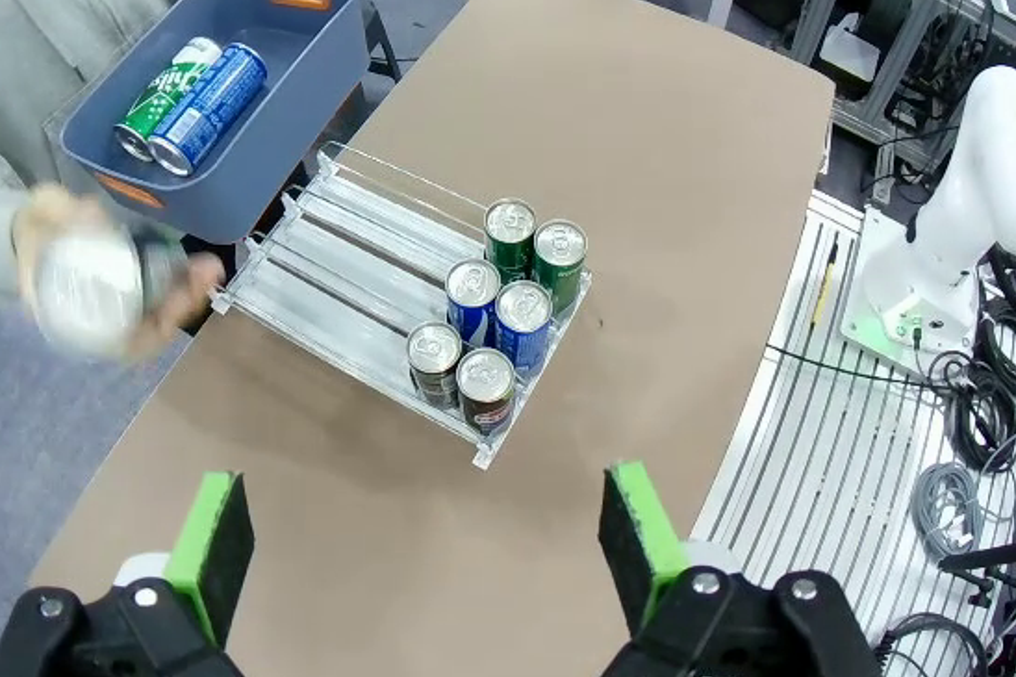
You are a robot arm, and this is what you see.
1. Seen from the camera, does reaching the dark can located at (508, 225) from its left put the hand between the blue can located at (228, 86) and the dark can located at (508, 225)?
yes
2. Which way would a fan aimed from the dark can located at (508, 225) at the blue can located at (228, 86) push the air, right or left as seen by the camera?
left
